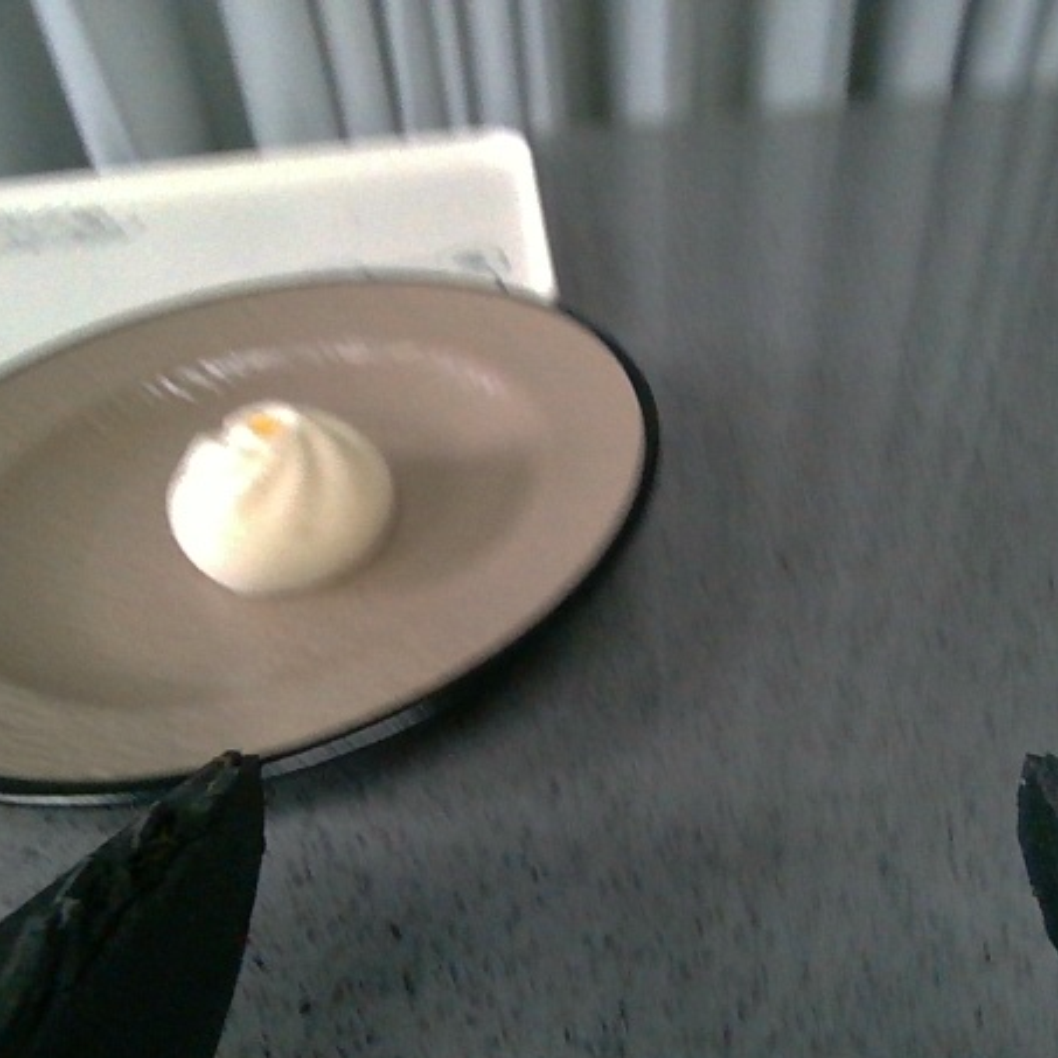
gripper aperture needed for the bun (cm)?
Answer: Around 5.6 centimeters, I'd say.
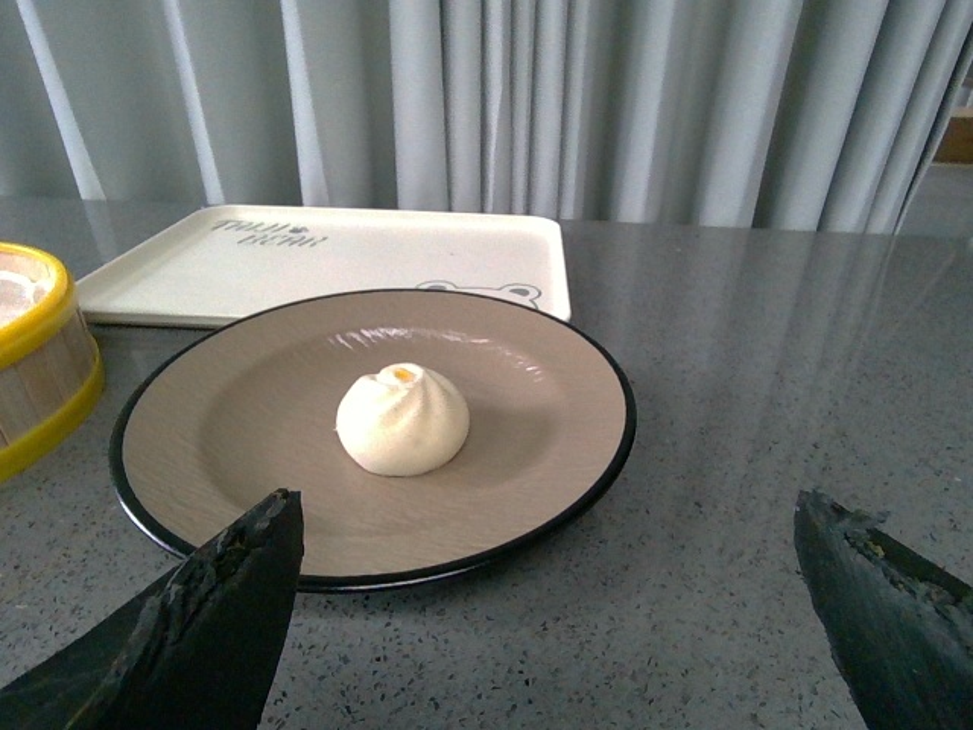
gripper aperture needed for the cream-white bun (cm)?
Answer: Around 5.8 centimeters, I'd say.
